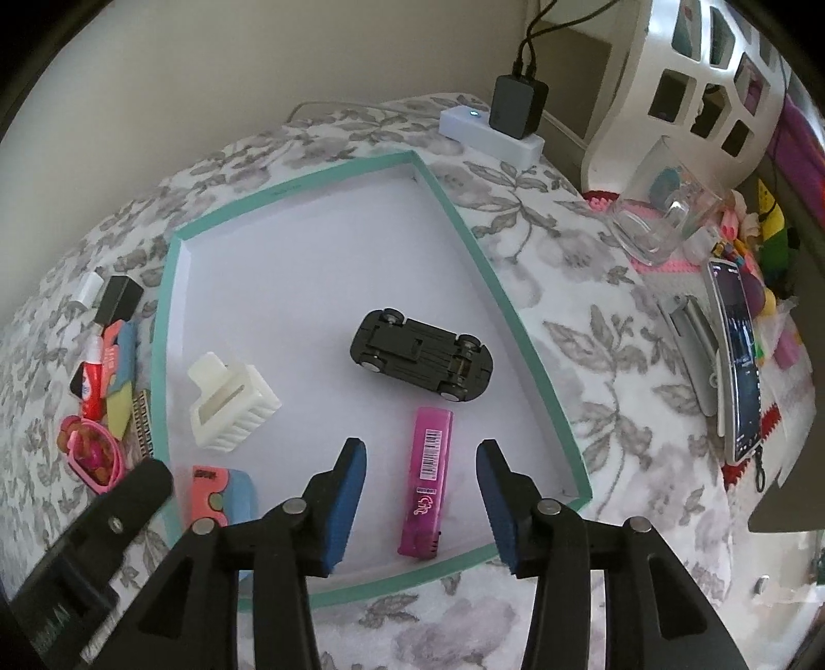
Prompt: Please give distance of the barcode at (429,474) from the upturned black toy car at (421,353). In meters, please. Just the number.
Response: 0.061

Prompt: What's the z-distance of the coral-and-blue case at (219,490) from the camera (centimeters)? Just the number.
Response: 13.7

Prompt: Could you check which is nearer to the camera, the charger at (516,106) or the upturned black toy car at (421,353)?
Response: upturned black toy car

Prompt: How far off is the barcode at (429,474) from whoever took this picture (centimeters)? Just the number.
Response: 15.2

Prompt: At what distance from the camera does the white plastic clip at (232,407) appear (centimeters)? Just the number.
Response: 14.6

